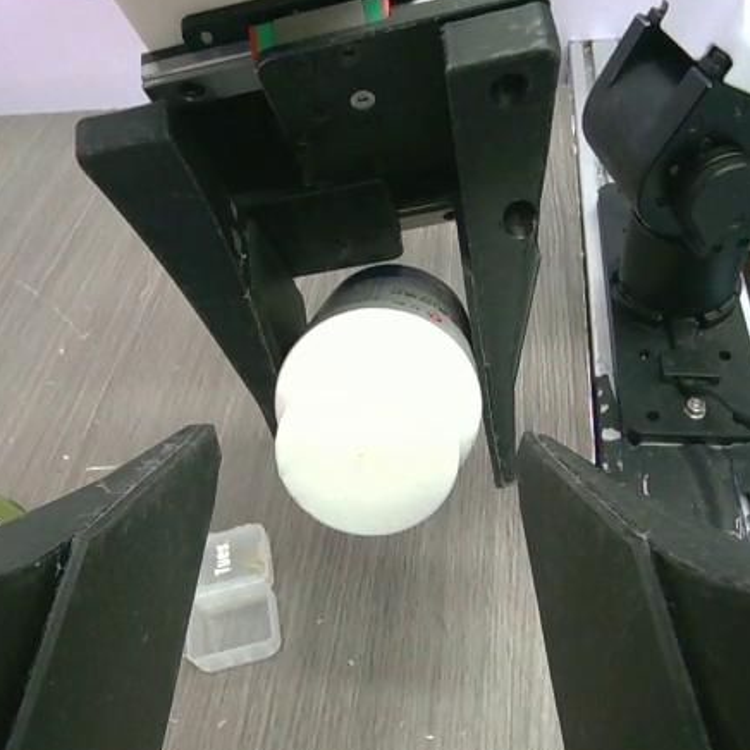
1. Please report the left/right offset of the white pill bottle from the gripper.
Right by 0.3cm
